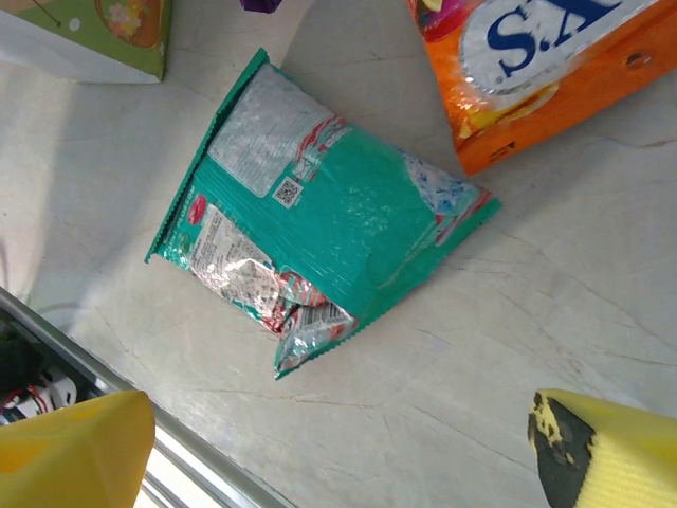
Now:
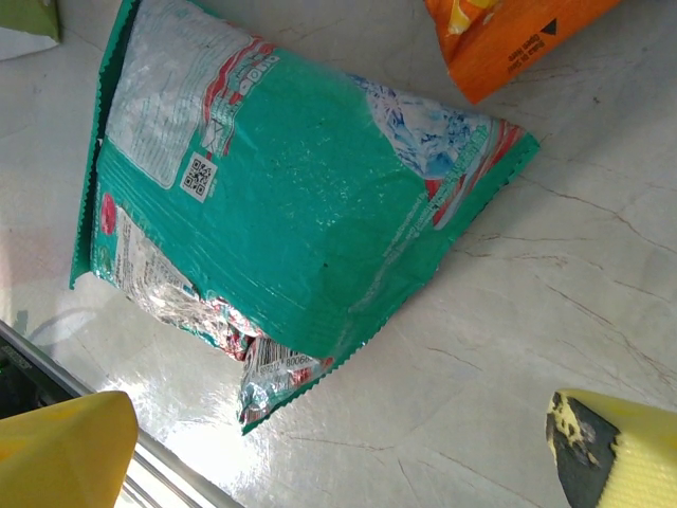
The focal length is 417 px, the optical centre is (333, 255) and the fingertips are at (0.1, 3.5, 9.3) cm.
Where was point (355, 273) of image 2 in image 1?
[387, 263]
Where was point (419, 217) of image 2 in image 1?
[428, 235]
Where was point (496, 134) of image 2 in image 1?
[477, 195]
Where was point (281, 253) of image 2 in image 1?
[342, 245]
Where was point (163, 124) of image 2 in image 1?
[264, 155]
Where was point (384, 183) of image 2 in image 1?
[412, 212]
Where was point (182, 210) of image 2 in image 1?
[271, 211]
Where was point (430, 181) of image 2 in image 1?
[438, 215]
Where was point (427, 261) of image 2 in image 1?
[427, 266]
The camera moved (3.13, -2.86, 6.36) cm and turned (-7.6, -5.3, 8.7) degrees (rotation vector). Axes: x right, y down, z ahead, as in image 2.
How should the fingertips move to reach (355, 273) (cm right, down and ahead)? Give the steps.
Same point in image 1: (387, 263)
Lens distortion: small
Without the rotation = (387, 263) rotated by (7.6, 5.3, -8.7) degrees = (424, 196)
Disparity in y = 196 - 273 = -77 px
Pixels from centre = 196 - 255 = -59 px
Depth = (focal length × move down - pixels from centre × move ahead) / disparity = (417 × (-2.86) - (-59) × 6.36) / (-77) = (-1192.62 - (-375.24)) / (-77) = -817.38 / (-77) = 10.6 cm
Right of the camera = (x - centre x) × depth / focal length = (355 - 333) × 10.6 / 417 = 0.6 cm
Down from the camera = (y - centre y) × depth / focal length = (273 - 255) × 10.6 / 417 = 0.5 cm
From the fingertips = (right, down, depth) - fingertips = (0.6, 0.5, 10.6) - (0.1, 3.5, 9.3) = (0.5, -3.0, 1.3) cm
Is that point where the fingertips would close? no
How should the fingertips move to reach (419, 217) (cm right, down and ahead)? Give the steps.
Same point in image 1: (428, 235)
Lens distortion: small
Without the rotation = (428, 235) rotated by (7.6, 5.3, -8.7) degrees = (463, 160)
Disparity in y = 160 - 217 = -57 px
Pixels from centre = 160 - 255 = -95 px
Depth = (focal length × move down - pixels from centre × move ahead) / disparity = (417 × (-2.86) - (-95) × 6.36) / (-57) = (-1192.62 - (-604.2)) / (-57) = -588.42 / (-57) = 10.3 cm
Right of the camera = (x - centre x) × depth / focal length = (419 - 333) × 10.3 / 417 = 2.1 cm
Down from the camera = (y - centre y) × depth / focal length = (217 - 255) × 10.3 / 417 = -0.9 cm
From the fingertips = (right, down, depth) - fingertips = (2.1, -0.9, 10.3) - (0.1, 3.5, 9.3) = (2.0, -4.4, 1.0) cm
Is that point where the fingertips would close? no
